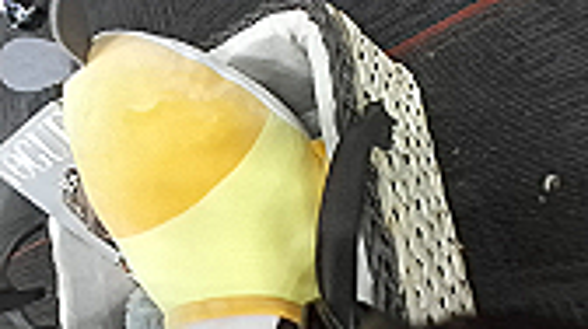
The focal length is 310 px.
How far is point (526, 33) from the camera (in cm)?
24.4
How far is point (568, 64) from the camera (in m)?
0.231
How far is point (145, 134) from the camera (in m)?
0.152
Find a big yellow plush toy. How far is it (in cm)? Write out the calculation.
Pixel: (201, 166)
Edge pixels: (113, 231), (288, 122)
Span in pixels = √((288 - 113)² + (231 - 122)²) = 206 px
True span ≈ 11.7 cm
Depth = focal length · true span / span in pixels = 310 · 11.7 / 206 = 17.6 cm
